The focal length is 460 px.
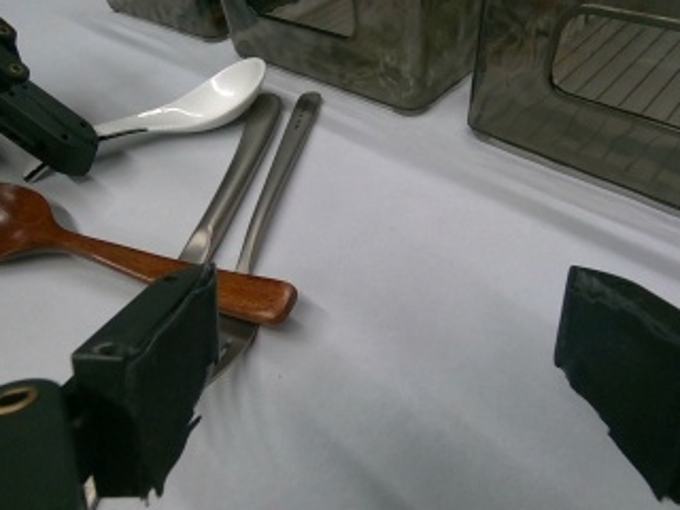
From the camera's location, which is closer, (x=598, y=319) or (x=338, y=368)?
(x=598, y=319)

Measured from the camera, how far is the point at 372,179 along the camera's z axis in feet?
0.656

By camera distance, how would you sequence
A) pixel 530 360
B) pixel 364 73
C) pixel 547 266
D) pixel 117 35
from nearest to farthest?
pixel 530 360
pixel 547 266
pixel 364 73
pixel 117 35

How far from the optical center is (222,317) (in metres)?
0.159

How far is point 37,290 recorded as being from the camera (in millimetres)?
181

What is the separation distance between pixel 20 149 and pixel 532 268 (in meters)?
0.272

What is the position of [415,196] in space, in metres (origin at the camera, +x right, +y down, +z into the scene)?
(0.031, -0.024, 0.190)

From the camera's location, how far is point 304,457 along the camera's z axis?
0.125 meters

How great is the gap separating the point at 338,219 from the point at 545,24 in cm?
10.1

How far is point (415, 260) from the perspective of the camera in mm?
167

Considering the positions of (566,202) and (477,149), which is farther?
(477,149)

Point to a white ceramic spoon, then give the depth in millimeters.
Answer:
(194,100), 248 millimeters

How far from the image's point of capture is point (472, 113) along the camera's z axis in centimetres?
20.5

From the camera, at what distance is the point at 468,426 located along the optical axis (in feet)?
0.408

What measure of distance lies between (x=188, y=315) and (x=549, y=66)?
0.514 ft

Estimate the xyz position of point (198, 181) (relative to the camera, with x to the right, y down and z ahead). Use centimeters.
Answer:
(-6.6, -3.4, 21.5)

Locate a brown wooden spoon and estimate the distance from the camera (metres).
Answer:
(22, 226), 0.191 metres

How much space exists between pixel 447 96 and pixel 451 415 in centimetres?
16.9

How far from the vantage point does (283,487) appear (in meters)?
0.121
